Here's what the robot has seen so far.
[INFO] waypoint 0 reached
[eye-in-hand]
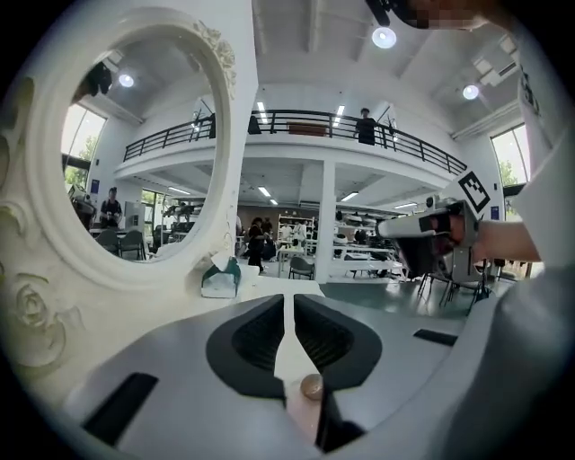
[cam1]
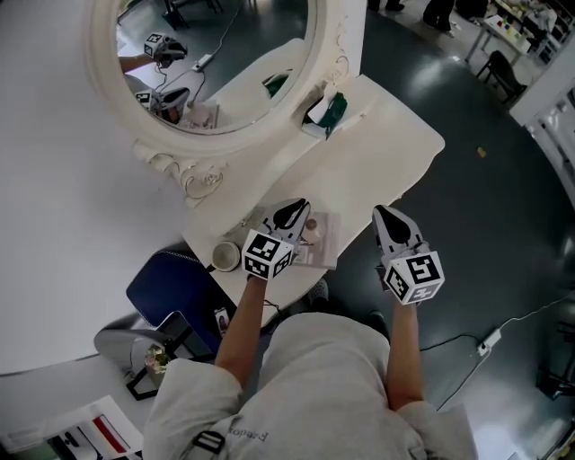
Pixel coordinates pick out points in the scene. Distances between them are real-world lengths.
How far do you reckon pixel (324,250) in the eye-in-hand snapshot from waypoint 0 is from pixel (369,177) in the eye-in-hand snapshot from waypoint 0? About 234.1 cm.
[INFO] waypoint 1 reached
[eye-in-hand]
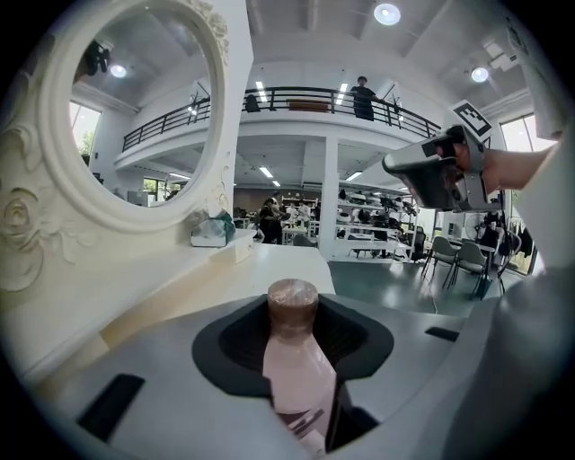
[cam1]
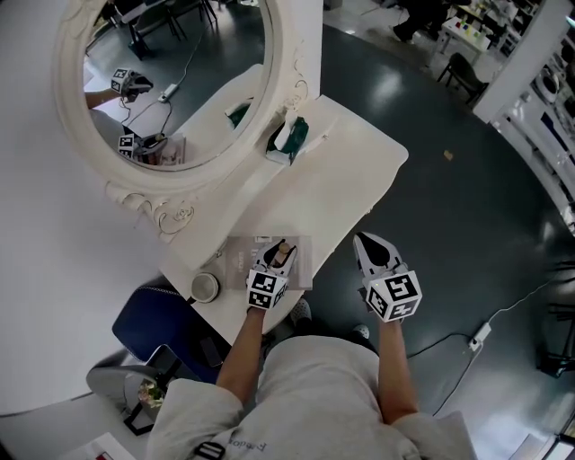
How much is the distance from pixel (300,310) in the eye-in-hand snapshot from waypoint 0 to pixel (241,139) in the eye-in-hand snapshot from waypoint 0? Straight line: 72.8 cm.
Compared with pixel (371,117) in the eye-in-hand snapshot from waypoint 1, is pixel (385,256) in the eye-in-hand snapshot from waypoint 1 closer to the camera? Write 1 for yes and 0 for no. 0
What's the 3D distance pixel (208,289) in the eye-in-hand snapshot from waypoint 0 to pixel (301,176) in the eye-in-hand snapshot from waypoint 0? I get 363.3 cm.
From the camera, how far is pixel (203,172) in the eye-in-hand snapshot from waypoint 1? About 37.2 cm from the camera.
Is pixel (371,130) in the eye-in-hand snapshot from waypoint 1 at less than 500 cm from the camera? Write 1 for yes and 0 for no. 1
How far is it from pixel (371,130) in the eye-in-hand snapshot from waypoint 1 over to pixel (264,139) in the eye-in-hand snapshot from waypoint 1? That's roughly 210.7 cm.
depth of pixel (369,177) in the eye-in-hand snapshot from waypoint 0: I'd say 308.1 cm.
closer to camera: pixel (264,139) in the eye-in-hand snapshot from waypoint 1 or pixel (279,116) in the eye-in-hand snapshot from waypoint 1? That's pixel (279,116) in the eye-in-hand snapshot from waypoint 1.
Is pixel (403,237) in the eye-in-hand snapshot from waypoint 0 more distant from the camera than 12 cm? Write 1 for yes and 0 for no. 1
